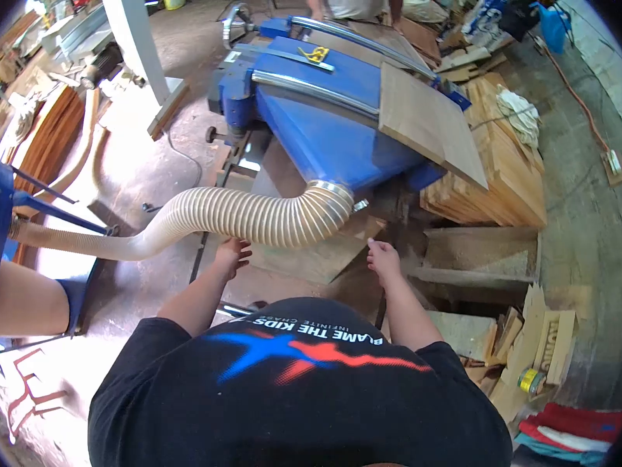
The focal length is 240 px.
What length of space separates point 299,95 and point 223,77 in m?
0.255

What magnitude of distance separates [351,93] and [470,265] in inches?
53.08

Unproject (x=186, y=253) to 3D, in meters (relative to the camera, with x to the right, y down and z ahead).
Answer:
(-0.763, 0.116, 1.323)

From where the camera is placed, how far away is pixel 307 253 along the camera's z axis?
123.0cm

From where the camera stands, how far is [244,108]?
575 mm

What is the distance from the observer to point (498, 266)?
3.829ft

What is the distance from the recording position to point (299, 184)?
0.654m

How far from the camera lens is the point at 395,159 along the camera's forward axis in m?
0.545

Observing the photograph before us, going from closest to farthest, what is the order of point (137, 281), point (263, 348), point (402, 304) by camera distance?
point (263, 348) < point (402, 304) < point (137, 281)

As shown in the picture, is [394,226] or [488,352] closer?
[488,352]

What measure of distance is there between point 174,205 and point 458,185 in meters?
1.227

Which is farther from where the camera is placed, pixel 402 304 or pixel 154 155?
pixel 154 155

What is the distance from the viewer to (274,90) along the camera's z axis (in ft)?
1.670

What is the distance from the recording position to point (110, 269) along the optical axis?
1124mm

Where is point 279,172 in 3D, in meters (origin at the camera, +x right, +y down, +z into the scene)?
(-0.088, -0.171, 0.651)

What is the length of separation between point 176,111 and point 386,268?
1849 mm

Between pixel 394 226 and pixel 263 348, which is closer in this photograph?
pixel 263 348

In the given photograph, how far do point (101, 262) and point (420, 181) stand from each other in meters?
1.785

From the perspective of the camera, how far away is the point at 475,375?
0.786 metres

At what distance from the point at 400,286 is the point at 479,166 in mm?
398

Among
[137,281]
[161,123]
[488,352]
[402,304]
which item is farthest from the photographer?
[161,123]

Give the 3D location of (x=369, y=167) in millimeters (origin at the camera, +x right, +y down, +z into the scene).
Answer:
(132, -150, 517)

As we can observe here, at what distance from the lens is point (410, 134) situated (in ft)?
1.519
